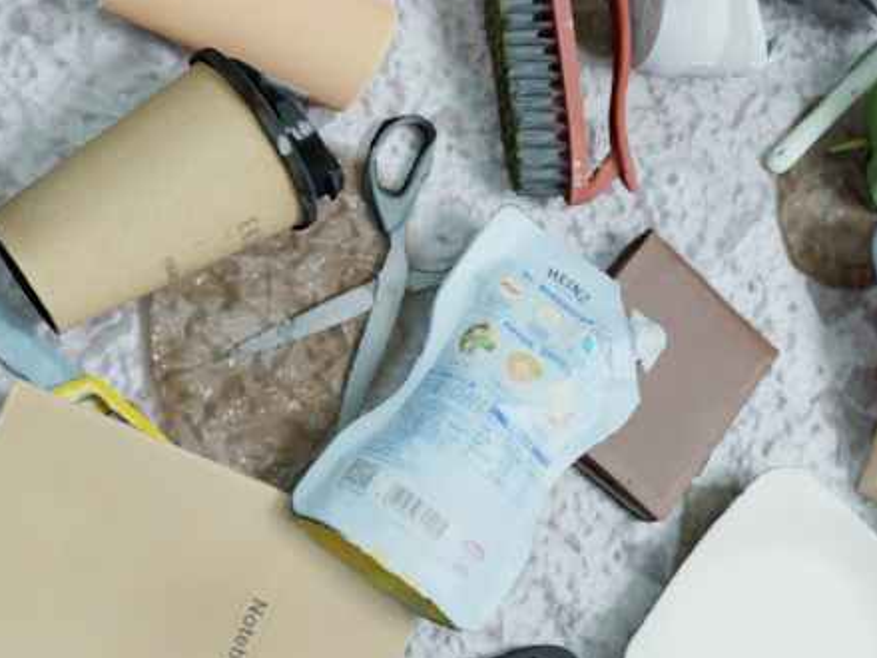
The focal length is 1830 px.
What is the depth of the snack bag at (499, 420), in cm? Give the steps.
Edges: (597, 268), (372, 582)
Actual size: about 18.1 cm
Apparent size = sqrt((597 - 372)^2 + (582 - 268)^2) = 386 px
Depth = focal length * actual size / apparent size = 1830 * 18.1 / 386 = 85.8 cm
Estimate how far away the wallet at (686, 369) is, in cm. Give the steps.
Edges: (709, 282), (581, 472)
Actual size: about 11.6 cm
Apparent size = sqrt((709 - 581)^2 + (472 - 282)^2) = 229 px
Depth = focal length * actual size / apparent size = 1830 * 11.6 / 229 = 92.7 cm
